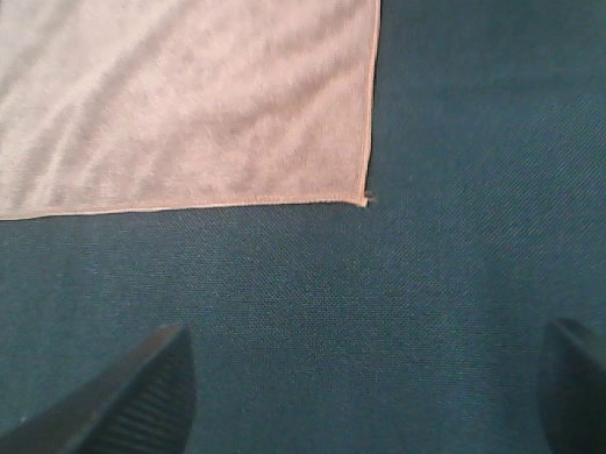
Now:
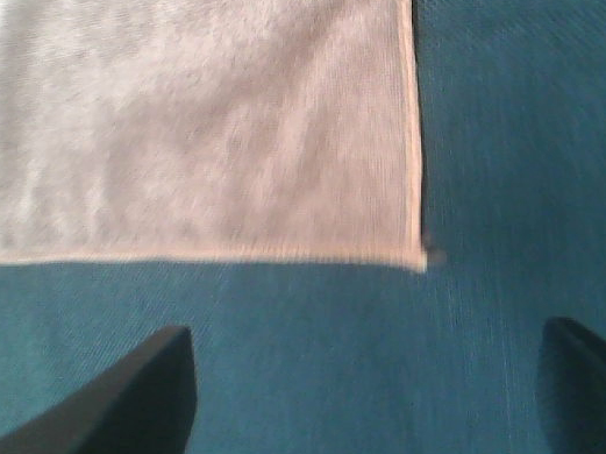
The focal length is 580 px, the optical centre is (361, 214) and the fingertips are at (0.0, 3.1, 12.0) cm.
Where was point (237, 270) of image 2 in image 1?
[239, 219]
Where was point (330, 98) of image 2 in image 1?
[321, 117]
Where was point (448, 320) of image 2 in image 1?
[376, 240]
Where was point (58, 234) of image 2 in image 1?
[102, 196]
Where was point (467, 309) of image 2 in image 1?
[388, 233]
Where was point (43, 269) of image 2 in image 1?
[79, 222]
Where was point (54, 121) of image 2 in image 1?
[126, 125]
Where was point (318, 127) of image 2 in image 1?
[311, 132]
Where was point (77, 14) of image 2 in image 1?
[165, 69]
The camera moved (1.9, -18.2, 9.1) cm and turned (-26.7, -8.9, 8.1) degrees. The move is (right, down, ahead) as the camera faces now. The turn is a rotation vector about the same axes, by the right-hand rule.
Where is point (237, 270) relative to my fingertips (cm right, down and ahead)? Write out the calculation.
Match in image 1: (239, 219)
Lens distortion: small
Without the rotation = (239, 219) rotated by (26.7, 8.9, -8.1) degrees = (306, -55)
Disparity in y = -55 - 270 = -325 px
Pixels from centre = -55 - 214 = -269 px
Depth = (focal length * move down - pixels from centre * move ahead) / disparity = (580 * (-18.2) - (-269) * 9.1) / (-325) = (-10556 - (-2447.9)) / (-325) = -8108.1 / (-325) = 24.9 cm
Right of the camera = (x - centre x) * depth / focal length = (237 - 361) * 24.9 / 580 = -5.3 cm
Down from the camera = (y - centre y) * depth / focal length = (270 - 214) * 24.9 / 580 = 2.4 cm
Offset = (right, down, depth) - fingertips = (-5.3, 2.4, 24.9) - (0.0, 3.1, 12.0) = (-5.3, -0.7, 12.9) cm
Between the fingers? no
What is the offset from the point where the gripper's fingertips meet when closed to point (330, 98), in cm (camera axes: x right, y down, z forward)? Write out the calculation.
Match in image 1: (321, 117)
Lens distortion: small
Without the rotation = (321, 117) rotated by (26.7, 8.9, -8.1) degrees = (375, -208)
Disparity in y = -208 - 98 = -306 px
Pixels from centre = -208 - 214 = -422 px
Depth = (focal length * move down - pixels from centre * move ahead) / disparity = (580 * (-18.2) - (-422) * 9.1) / (-306) = (-10556 - (-3840.2)) / (-306) = -6715.8 / (-306) = 21.9 cm
Right of the camera = (x - centre x) * depth / focal length = (330 - 361) * 21.9 / 580 = -1.2 cm
Down from the camera = (y - centre y) * depth / focal length = (98 - 214) * 21.9 / 580 = -4.4 cm
Offset = (right, down, depth) - fingertips = (-1.2, -4.4, 21.9) - (0.0, 3.1, 12.0) = (-1.2, -7.5, 9.9) cm
Between the fingers? no
